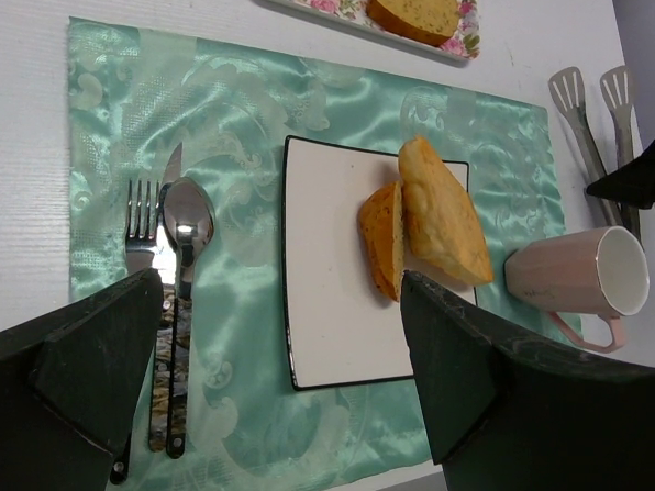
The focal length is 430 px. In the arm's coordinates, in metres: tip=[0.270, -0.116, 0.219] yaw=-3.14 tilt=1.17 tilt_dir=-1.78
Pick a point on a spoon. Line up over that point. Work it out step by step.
Spoon: pixel (188, 222)
Going straight down, the gripper lands at: (171, 308)
Gap right in the image ≈ 0.008 m
Gap up in the image ≈ 0.068 m
Image right, in the arm's axes = (cos(yaw), sin(yaw)) = (cos(-3.14), sin(-3.14)) = (-1.000, -0.002)
Image up, in the arm's axes = (-sin(yaw), cos(yaw)) = (0.002, -1.000)
Move = gap right · image right + gap up · image up = 0.008 · (-1.000, -0.002) + 0.068 · (0.002, -1.000) = (-0.008, -0.068) m
Target = tip + move = (0.270, -0.116) + (-0.008, -0.068) = (0.262, -0.184) m
Length of the move = √((-0.008)² + (-0.068)²) = 0.068 m
Lined up before moving (within 0.02 m)? 0.068 ≥ 0.02, so no
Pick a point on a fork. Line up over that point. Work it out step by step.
Fork: pixel (141, 222)
Going straight down, the gripper lands at: (171, 308)
Gap right in the image ≈ -0.027 m
Gap up in the image ≈ 0.064 m
Image right, in the arm's axes = (cos(yaw), sin(yaw)) = (cos(-3.14), sin(-3.14)) = (-1.000, -0.002)
Image up, in the arm's axes = (-sin(yaw), cos(yaw)) = (0.002, -1.000)
Move = gap right · image right + gap up · image up = -0.027 · (-1.000, -0.002) + 0.064 · (0.002, -1.000) = (0.027, -0.064) m
Target = tip + move = (0.270, -0.116) + (0.027, -0.064) = (0.297, -0.180) m
Length of the move = √(0.027² + (-0.064)²) = 0.069 m
Lined up before moving (within 0.02 m)? 0.069 ≥ 0.02, so no
